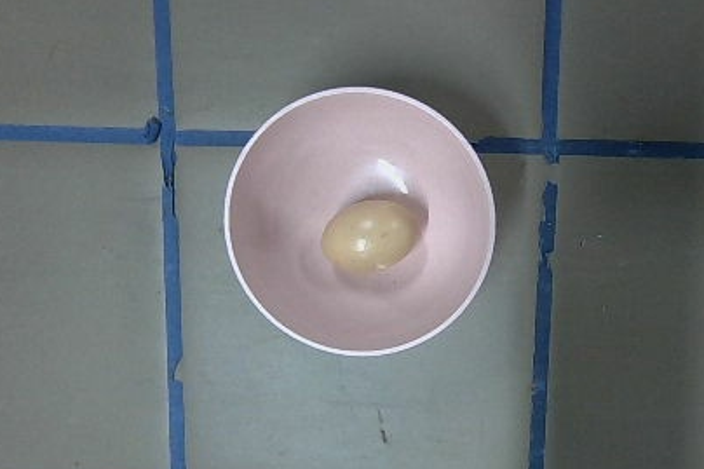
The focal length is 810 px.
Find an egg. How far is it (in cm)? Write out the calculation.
Pixel: (373, 236)
Edges: (323, 243), (418, 230)
Apparent span = √((418 - 323)² + (243 - 230)²) = 96 px
Physical span ≈ 5.6 cm
Distance from the camera = focal length · physical span / apparent span = 810 · 5.6 / 96 = 47.2 cm
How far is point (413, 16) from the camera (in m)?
0.486
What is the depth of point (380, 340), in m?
0.465
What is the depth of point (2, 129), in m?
0.500
